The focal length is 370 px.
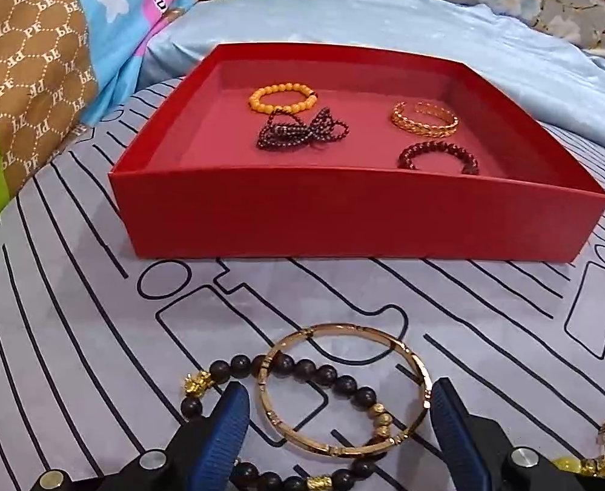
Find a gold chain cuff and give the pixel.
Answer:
[425,116]

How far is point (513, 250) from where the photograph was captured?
0.546ft

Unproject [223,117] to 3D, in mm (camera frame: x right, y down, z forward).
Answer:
(-64, -104, 284)

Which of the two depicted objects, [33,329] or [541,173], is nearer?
[33,329]

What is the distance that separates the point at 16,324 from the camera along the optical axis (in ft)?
0.447

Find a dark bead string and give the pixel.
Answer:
(304, 131)

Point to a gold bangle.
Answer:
[343, 388]

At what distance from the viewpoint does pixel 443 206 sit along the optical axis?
0.148 metres

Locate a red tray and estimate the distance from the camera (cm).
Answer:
[355,216], 15.2 cm

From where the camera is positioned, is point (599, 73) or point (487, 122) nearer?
point (487, 122)

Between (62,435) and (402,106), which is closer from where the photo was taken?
(62,435)

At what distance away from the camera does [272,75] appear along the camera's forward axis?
0.325 metres

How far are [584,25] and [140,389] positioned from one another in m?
1.347

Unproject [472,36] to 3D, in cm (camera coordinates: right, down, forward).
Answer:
(29.0, -38.5, 54.2)

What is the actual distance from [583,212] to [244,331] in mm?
169

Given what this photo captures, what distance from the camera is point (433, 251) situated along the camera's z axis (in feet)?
0.548

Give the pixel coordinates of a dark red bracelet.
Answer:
[437, 158]

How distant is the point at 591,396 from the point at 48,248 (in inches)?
11.04

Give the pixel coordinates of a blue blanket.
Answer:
(549, 77)

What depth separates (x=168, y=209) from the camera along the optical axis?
147 millimetres

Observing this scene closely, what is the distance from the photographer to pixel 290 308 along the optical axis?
0.150 meters

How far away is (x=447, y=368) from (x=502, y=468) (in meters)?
0.069

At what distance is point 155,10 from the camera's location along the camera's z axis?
1.309 feet
